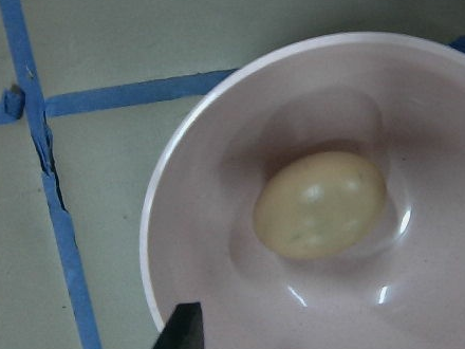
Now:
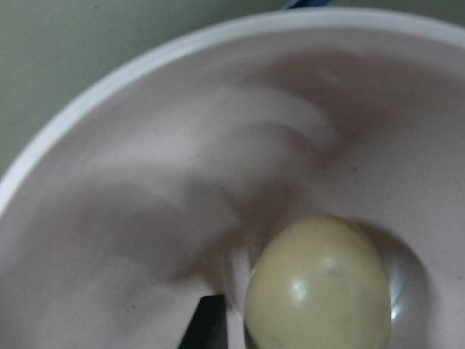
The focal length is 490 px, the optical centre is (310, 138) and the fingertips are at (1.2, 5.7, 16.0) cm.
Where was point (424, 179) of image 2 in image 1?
[441, 188]
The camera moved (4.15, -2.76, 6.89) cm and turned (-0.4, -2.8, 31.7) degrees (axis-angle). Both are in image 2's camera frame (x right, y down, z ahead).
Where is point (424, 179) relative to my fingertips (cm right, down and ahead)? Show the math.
Same point in image 1: (441, 188)
Lens distortion: small
Corrected for the turn = (441, 188) rotated by (0.4, 2.8, -31.7) degrees = (472, 102)
Shift in y = 102 - 179 = -77 px
Pixels from centre = 102 - 138 = -36 px
Depth = (focal length · move down - pixels from centre · move ahead) / shift = (490 · (-2.76) - (-36) · 6.89) / (-77) = (-1352.4 - (-248.04)) / (-77) = -1104.36 / (-77) = 14.3 cm
Right of the camera = (x - centre x) · depth / focal length = (424 - 310) · 14.3 / 490 = 3.3 cm
Down from the camera = (y - centre y) · depth / focal length = (179 - 138) · 14.3 / 490 = 1.2 cm
Offset = (right, down, depth) - fingertips = (3.3, 1.2, 14.3) - (1.2, 5.7, 16.0) = (2.1, -4.5, -1.7) cm
Between the fingers? no
